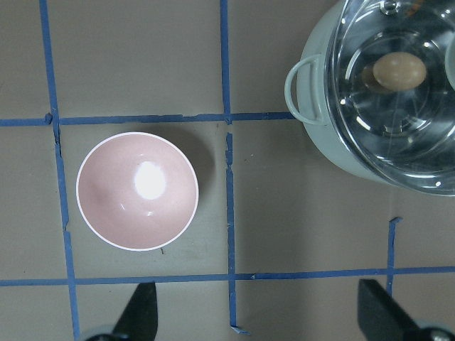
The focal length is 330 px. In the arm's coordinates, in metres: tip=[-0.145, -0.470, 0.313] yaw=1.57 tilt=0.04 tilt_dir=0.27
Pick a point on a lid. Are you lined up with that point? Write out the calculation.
Lid: pixel (391, 65)
Spot straight below the gripper: (235, 180)
Error right in the image ≈ 0.154 m
Error up in the image ≈ 0.137 m
Image right, in the arm's axes = (cos(yaw), sin(yaw)) = (cos(1.57), sin(1.57)) = (0.001, 1.000)
Image up, in the arm's axes = (-sin(yaw), cos(yaw)) = (-1.000, 0.001)
Move = error right * image right + error up * image up = 0.154 * (0.001, 1.000) + 0.137 * (-1.000, 0.001) = (-0.137, 0.154) m
Goal = tip + move = (-0.145, -0.470) + (-0.137, 0.154) = (-0.282, -0.316) m
Distance to move = sqrt((-0.137)^2 + 0.154^2) = 0.206 m
Lined up (within 0.02 m)? 0.206 >= 0.02, so no
